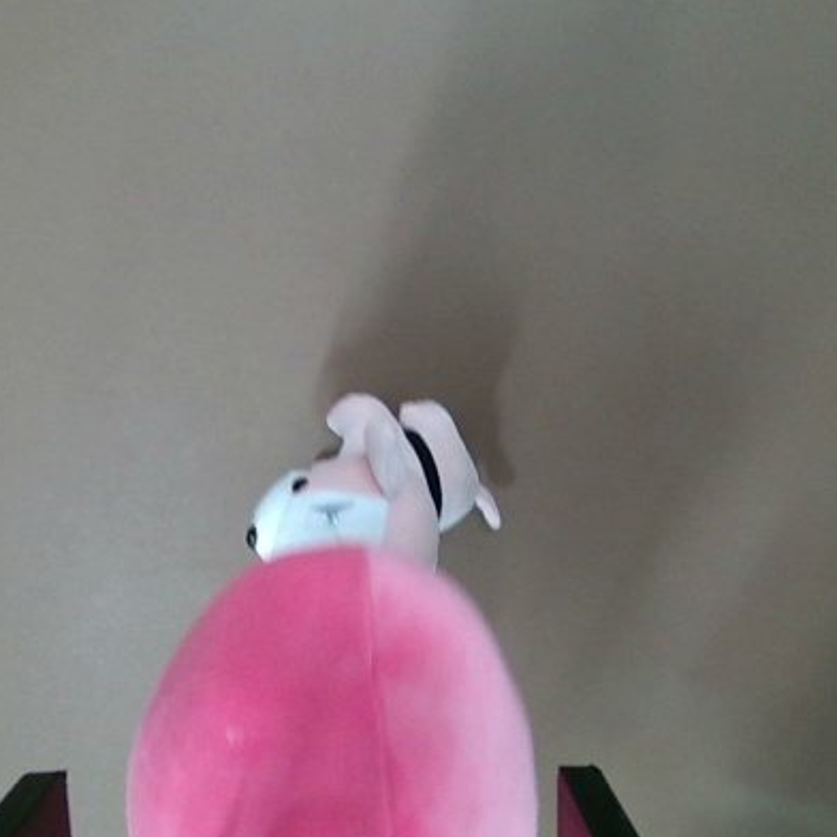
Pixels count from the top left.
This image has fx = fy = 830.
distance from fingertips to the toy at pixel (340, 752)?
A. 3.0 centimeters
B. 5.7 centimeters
B
